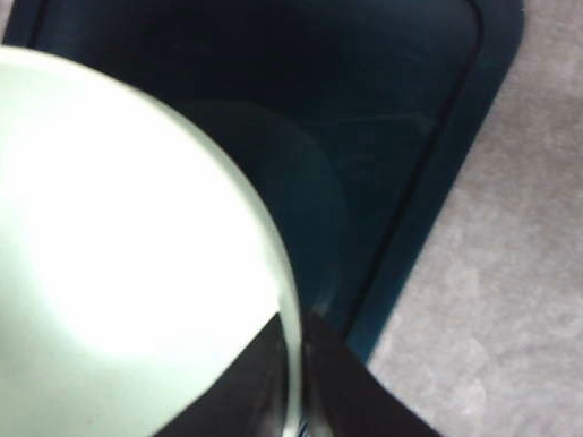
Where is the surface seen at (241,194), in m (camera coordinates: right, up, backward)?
(-0.010, 0.005, -0.100)

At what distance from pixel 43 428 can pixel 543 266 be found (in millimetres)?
162

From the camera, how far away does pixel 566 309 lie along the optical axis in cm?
16.6

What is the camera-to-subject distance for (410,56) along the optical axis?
0.159 m

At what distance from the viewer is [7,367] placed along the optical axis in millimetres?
161

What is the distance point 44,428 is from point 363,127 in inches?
5.29

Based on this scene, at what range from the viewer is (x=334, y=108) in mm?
165

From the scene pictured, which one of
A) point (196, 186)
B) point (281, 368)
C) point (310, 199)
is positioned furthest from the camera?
point (310, 199)

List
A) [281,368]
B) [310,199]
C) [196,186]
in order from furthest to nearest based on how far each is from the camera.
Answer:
1. [310,199]
2. [196,186]
3. [281,368]

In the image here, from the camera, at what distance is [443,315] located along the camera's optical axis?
0.567 feet

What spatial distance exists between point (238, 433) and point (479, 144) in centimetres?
12.4

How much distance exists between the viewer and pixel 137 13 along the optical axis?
0.172m

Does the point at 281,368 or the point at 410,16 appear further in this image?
the point at 410,16

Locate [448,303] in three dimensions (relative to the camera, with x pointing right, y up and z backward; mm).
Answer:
(53, -29, -172)

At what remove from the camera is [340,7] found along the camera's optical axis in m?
0.160

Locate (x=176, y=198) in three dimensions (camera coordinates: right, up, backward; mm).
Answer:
(-34, 6, -152)

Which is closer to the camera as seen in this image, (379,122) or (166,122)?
(166,122)

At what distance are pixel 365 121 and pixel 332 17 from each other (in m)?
0.034

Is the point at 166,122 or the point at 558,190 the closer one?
the point at 166,122

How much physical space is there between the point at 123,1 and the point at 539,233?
157 mm

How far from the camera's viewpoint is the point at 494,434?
0.176m

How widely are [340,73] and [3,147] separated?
4.00 inches

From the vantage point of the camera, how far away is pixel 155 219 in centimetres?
15.7
